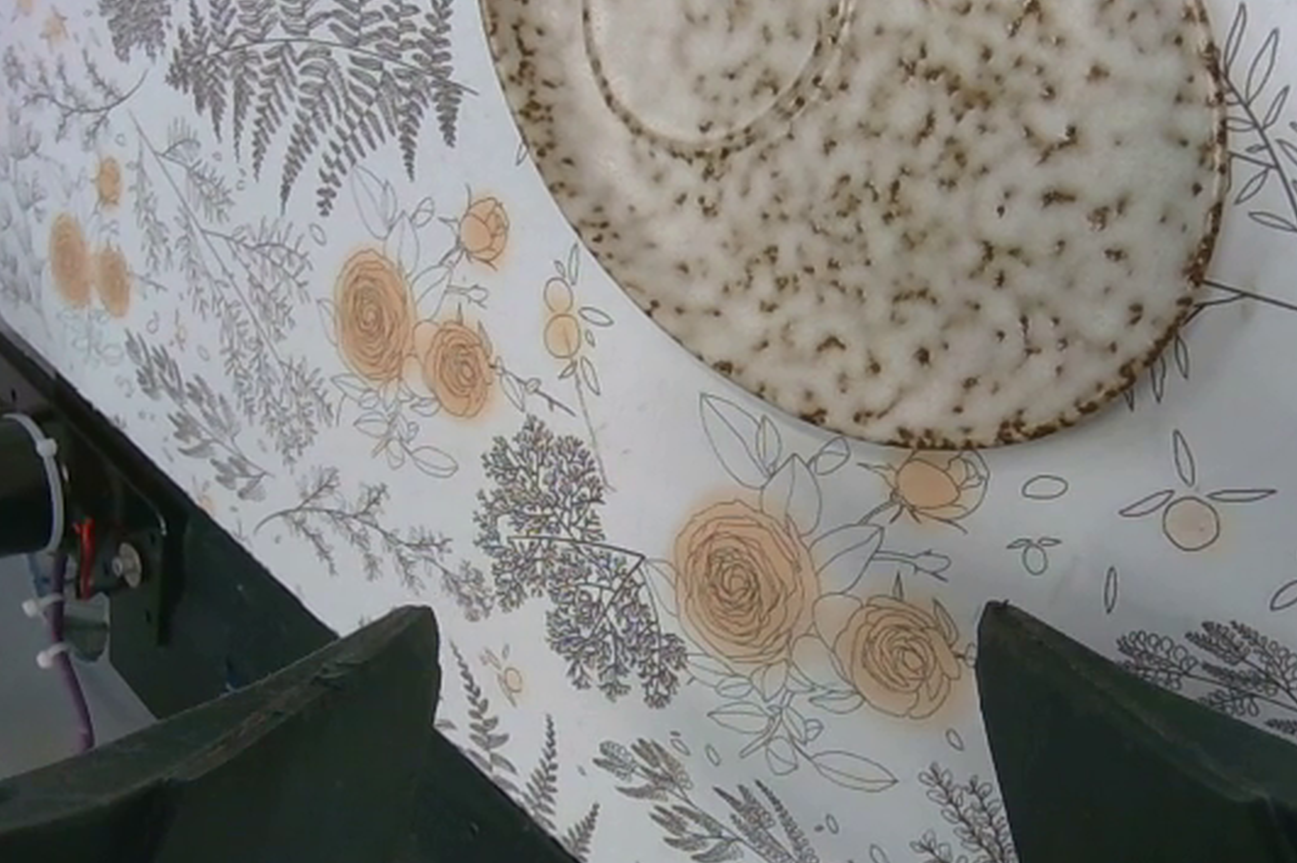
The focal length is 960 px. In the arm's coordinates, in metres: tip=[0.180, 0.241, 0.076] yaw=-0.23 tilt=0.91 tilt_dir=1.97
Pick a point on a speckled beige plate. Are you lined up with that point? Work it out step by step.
Speckled beige plate: at (895, 159)
Spot straight below the gripper: (891, 554)
Error right in the picture ~ 0.003 m
Error up in the picture ~ 0.077 m
Picture right, in the arm's axes = (cos(yaw), sin(yaw)) = (cos(-0.23), sin(-0.23)) = (0.974, -0.228)
Picture up, in the arm's axes = (-sin(yaw), cos(yaw)) = (0.228, 0.974)
Move = error right * picture right + error up * picture up = 0.003 * (0.974, -0.228) + 0.077 * (0.228, 0.974) = (0.020, 0.074) m
Target = tip + move = (0.180, 0.241) + (0.020, 0.074) = (0.200, 0.315) m
Length of the move = sqrt(0.020**2 + 0.074**2) = 0.077 m
Lined up (within 0.02 m)? 0.077 >= 0.02, so no
